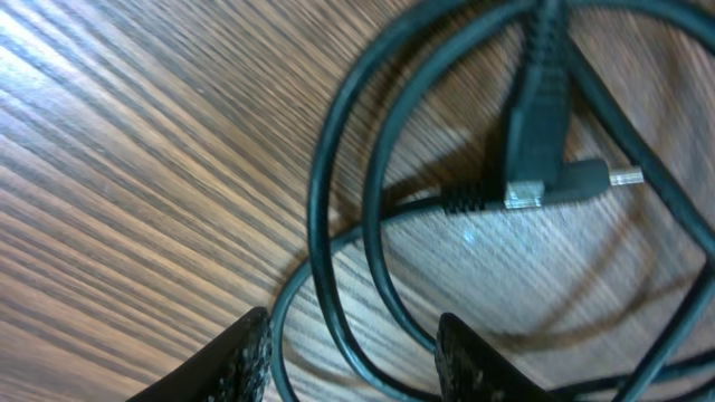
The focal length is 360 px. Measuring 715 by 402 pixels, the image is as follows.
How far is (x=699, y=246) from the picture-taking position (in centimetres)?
12.8

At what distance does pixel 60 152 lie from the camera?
0.101 metres

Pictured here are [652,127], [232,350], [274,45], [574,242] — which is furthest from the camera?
[574,242]

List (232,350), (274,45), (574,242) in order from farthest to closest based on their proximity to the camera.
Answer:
1. (574,242)
2. (274,45)
3. (232,350)

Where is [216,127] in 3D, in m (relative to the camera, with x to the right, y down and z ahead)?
(-0.040, -0.021, 0.101)

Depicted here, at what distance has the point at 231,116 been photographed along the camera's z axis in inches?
3.93

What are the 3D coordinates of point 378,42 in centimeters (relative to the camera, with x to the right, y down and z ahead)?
(0.5, -4.0, 9.1)

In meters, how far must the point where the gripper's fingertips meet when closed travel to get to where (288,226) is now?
0.041

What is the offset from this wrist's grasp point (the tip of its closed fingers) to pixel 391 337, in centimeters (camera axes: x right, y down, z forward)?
(1.5, 2.2, 5.4)

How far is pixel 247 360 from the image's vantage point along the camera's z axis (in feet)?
0.251

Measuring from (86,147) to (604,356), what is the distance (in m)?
0.222

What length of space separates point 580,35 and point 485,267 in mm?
80

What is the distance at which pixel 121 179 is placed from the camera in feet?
0.348

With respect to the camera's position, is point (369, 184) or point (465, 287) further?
point (465, 287)

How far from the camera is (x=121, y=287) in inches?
4.95

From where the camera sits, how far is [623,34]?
9.7 centimetres

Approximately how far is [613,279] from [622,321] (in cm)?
2.8

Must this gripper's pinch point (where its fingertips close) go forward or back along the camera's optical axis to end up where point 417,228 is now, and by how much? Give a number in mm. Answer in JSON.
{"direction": "forward", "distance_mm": 28}

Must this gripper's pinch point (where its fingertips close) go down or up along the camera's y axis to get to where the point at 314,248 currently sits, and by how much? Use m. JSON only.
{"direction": "up", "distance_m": 0.019}

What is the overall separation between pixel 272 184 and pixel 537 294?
0.112m

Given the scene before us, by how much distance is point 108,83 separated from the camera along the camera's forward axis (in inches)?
3.66

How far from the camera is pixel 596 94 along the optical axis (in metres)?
0.100

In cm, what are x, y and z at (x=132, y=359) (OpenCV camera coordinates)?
(-9.1, 6.3, 14.4)

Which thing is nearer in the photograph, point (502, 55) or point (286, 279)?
point (502, 55)

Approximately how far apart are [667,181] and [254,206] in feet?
0.428
